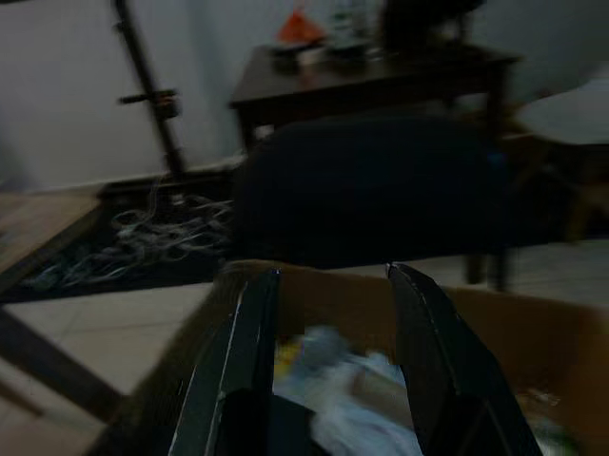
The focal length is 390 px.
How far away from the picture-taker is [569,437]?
430mm

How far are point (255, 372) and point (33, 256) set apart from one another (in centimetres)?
43.1

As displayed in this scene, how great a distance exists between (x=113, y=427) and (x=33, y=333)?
27.5 cm

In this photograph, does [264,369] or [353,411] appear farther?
[353,411]

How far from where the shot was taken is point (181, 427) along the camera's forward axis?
64mm

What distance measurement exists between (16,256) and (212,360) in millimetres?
427

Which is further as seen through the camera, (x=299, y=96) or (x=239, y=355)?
(x=299, y=96)

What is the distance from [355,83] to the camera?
897mm

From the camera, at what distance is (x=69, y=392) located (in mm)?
557

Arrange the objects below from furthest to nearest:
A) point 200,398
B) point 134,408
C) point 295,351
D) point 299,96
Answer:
1. point 299,96
2. point 295,351
3. point 134,408
4. point 200,398

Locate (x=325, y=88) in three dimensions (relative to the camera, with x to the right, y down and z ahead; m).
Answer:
(0.053, -0.315, 0.898)

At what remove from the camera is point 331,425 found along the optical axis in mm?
426

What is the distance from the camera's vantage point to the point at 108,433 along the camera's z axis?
370mm

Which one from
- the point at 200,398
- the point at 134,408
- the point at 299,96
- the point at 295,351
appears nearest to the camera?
the point at 200,398

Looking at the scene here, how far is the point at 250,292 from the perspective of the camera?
0.092 metres

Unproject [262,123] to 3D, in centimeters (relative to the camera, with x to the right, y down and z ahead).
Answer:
(-9.7, -24.4, 93.0)

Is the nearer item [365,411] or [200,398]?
[200,398]

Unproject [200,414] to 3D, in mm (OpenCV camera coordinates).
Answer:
(-17, 31, 65)

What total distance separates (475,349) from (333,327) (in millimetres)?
505

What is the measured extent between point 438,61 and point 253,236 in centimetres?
64.7

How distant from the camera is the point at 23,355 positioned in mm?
519

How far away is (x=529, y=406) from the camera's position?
1.568 feet

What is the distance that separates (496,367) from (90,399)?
2.152 feet
